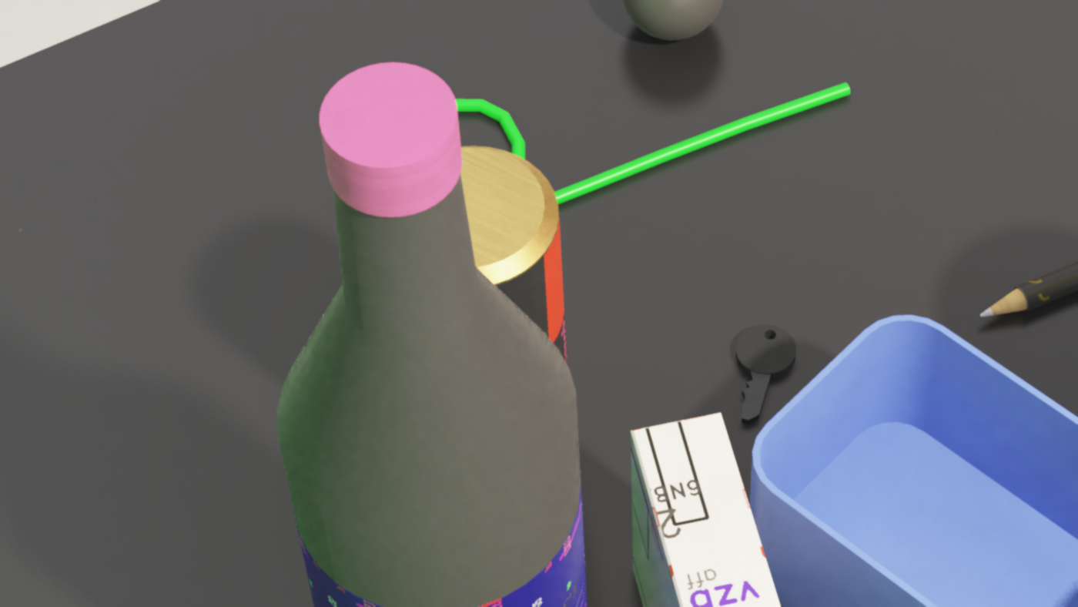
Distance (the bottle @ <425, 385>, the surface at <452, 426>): 1.4cm
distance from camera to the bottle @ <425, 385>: 61.4cm
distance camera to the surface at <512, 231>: 75.7cm
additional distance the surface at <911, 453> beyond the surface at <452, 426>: 24.1cm
